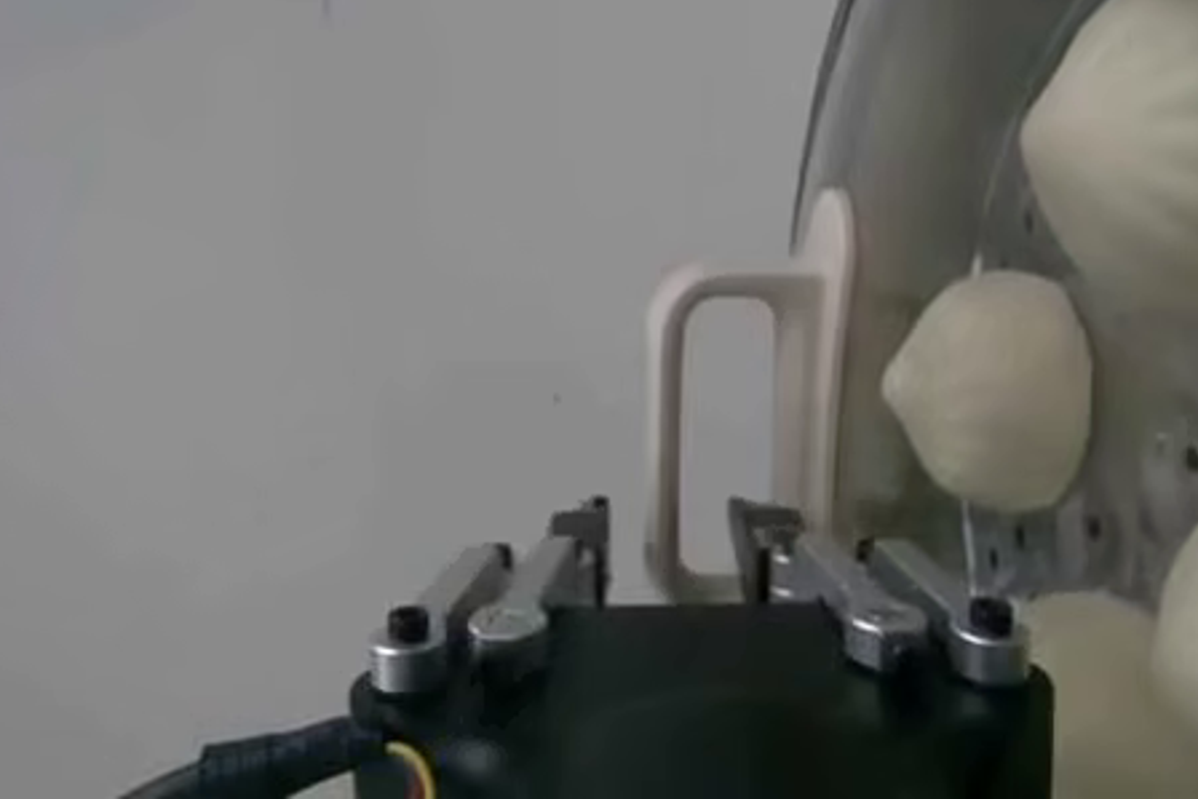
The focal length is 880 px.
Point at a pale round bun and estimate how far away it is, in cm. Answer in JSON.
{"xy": [988, 372], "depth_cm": 26.3}
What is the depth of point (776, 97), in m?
0.50
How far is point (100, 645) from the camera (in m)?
0.55
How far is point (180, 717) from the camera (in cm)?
56.5
